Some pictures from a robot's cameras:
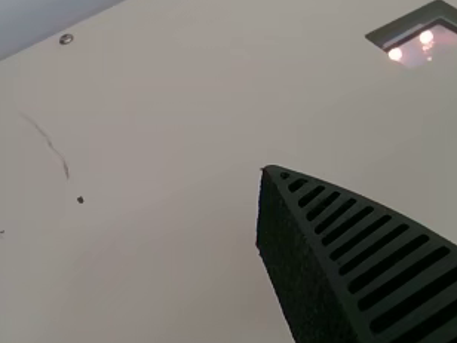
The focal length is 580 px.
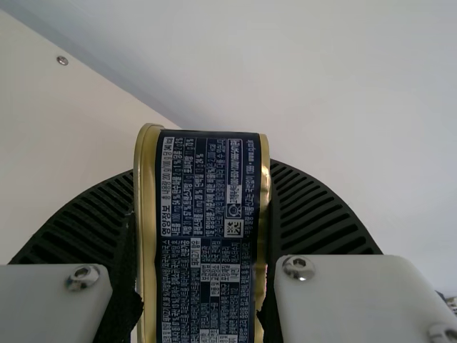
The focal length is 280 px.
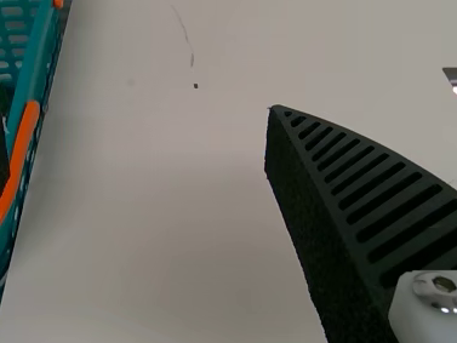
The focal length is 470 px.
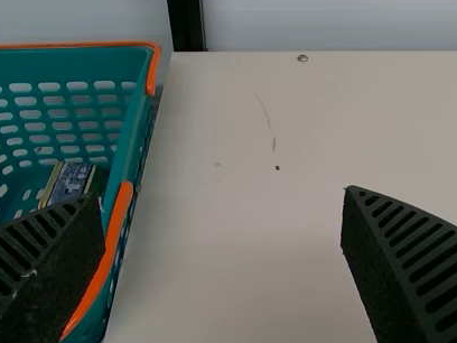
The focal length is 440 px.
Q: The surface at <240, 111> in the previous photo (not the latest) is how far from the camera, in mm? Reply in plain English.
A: From where the picture was taken, the surface at <240, 111> in the previous photo (not the latest) is about 406 millimeters away.
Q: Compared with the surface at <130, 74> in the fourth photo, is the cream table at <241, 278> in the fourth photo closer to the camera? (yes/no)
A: Yes.
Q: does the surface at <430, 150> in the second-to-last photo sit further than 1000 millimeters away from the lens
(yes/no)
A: No.
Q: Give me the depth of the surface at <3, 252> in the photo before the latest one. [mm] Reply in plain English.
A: From the lens, the surface at <3, 252> in the photo before the latest one is about 285 millimeters away.
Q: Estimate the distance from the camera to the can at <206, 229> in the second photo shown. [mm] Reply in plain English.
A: Measured from the camera, the can at <206, 229> in the second photo shown is 102 millimeters away.
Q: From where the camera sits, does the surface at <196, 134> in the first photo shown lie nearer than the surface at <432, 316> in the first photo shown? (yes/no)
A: No.
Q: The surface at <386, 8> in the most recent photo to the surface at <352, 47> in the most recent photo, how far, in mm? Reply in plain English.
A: The vector from the surface at <386, 8> in the most recent photo to the surface at <352, 47> in the most recent photo has a length of 66 millimeters.
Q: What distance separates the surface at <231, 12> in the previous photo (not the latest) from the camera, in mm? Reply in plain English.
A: Looking through the camera, the surface at <231, 12> in the previous photo (not the latest) is about 490 millimeters away.
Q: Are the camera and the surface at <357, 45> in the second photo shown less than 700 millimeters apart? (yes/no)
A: Yes.
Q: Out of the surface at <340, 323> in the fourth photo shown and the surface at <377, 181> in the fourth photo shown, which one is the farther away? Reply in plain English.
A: Between the surface at <340, 323> in the fourth photo shown and the surface at <377, 181> in the fourth photo shown, the object deeper in the scene is the surface at <377, 181> in the fourth photo shown.
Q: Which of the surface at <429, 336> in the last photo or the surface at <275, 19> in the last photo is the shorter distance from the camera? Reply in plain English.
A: Of the surface at <429, 336> in the last photo and the surface at <275, 19> in the last photo, the lower depth value goes to the surface at <429, 336> in the last photo.
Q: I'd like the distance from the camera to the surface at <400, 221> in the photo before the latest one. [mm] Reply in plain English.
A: Relative to the camera, the surface at <400, 221> in the photo before the latest one sits at a depth of 94 millimeters.
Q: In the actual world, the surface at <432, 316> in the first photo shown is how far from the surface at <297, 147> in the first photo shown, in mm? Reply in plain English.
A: The segment joining the surface at <432, 316> in the first photo shown and the surface at <297, 147> in the first photo shown has a length of 292 millimeters.
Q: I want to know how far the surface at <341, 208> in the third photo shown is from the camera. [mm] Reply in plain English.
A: The range from the camera to the surface at <341, 208> in the third photo shown is 100 millimeters.
